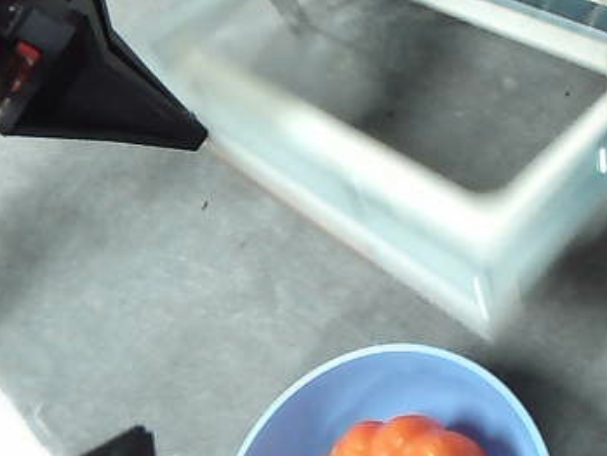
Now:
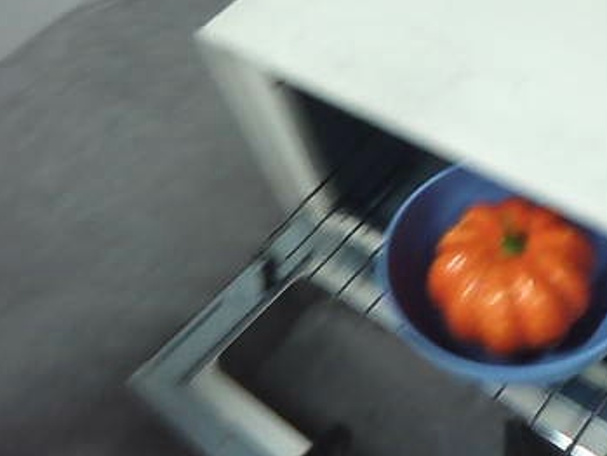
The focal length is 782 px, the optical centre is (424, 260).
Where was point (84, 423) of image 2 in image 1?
[112, 171]
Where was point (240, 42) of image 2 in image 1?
out of view
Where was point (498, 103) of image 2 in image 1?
out of view
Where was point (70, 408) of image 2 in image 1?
[99, 159]
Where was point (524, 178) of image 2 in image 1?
out of view
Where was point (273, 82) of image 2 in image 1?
out of view
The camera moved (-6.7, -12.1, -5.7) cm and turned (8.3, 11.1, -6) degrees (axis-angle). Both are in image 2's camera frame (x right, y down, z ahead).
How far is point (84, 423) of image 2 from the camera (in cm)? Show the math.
In image 1: (112, 171)
Lens distortion: small
Corrected for the turn = (112, 171) rotated by (-8.3, -11.1, 6) degrees = (-70, 238)
Shift in y = 238 - 423 = -185 px
Pixels from centre = 238 - 260 = -22 px
Depth = (focal length * move down - pixels from centre * move ahead) / shift = (782 * (-12.1) - (-22) * (-5.7)) / (-185) = (-9462.2 - 125.4) / (-185) = -9587.6 / (-185) = 51.8 cm
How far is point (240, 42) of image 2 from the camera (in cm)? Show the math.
In image 1: out of view, so can't triangulate
Depth by eye ≈ 40.2 cm
